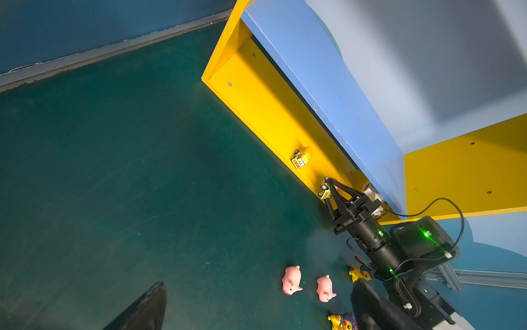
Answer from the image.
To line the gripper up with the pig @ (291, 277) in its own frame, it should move 2.3 inches right and 8.3 inches down.
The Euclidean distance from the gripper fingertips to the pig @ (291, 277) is 10.7 inches.
